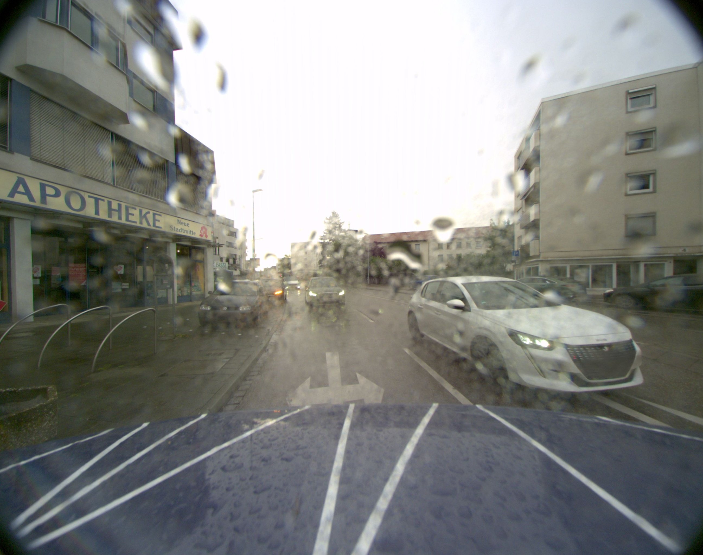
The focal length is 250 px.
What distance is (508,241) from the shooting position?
32888 millimetres

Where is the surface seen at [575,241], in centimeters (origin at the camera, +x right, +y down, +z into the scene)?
(1591, -280, 1767)

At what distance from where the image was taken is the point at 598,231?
17146 millimetres

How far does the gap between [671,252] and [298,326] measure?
23.7 m

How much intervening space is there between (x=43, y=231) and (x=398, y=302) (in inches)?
575

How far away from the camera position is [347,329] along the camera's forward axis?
7.64 meters

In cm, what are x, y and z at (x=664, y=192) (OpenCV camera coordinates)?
(2001, -561, 1584)

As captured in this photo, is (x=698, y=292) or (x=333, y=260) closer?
(x=698, y=292)

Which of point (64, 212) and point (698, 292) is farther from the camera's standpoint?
point (698, 292)

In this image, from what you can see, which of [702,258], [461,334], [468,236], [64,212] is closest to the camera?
[461,334]

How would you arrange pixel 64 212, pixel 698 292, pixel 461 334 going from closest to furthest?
pixel 461 334
pixel 64 212
pixel 698 292

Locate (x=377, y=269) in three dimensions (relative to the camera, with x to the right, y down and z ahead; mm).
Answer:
(4155, -1804, 41435)

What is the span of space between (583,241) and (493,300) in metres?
19.8

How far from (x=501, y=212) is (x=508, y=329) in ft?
120

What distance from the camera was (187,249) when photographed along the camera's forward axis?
13.2 metres

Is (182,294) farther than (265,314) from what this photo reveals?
Yes

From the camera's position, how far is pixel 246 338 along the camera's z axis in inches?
271

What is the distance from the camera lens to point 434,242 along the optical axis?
54.5 m

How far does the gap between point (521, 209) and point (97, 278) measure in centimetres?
3292

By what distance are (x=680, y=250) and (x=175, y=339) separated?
27.3 metres

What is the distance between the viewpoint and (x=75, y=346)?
553cm

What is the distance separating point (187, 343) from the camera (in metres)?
6.11

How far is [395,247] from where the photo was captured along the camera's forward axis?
5753cm
